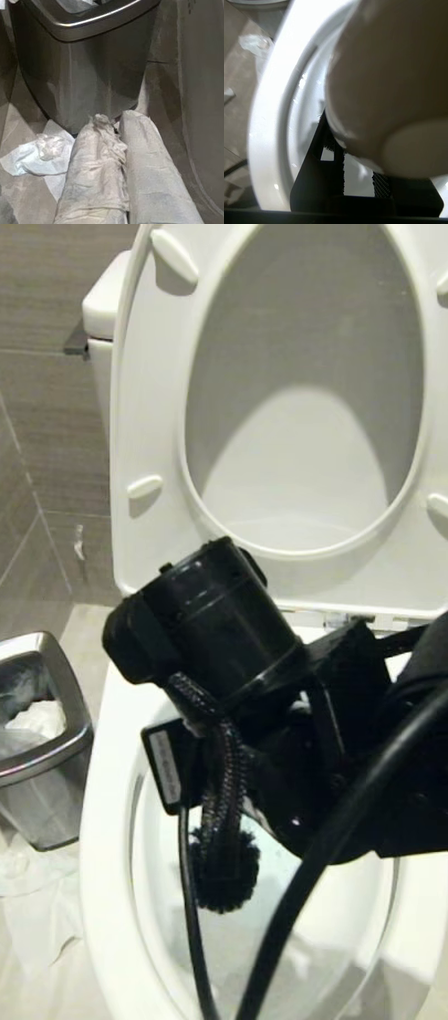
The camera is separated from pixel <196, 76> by 824 mm.
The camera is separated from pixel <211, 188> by 811 mm.
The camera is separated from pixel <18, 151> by 818 mm.
